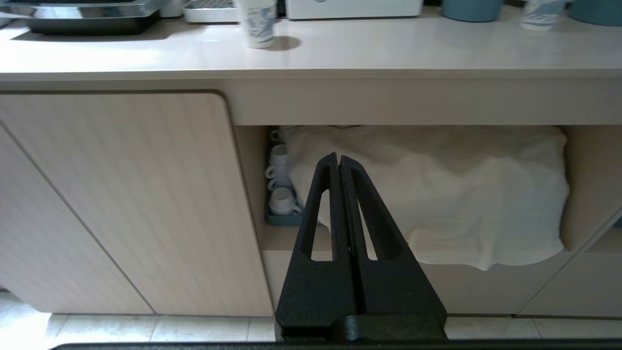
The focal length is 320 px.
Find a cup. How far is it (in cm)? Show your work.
Pixel: (284, 207)
Endpoints: (285, 188), (285, 215)
Apparent size = 215 − 188 = 27 px
Real size ≈ 7.2 cm
Distance = focal length × real size ÷ apparent size = 320 × 7.2 ÷ 27 = 85.3 cm
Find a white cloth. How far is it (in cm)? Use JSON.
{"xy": [469, 180], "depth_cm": 75.6}
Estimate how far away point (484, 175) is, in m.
0.750
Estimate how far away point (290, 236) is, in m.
0.844
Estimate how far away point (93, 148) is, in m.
0.581
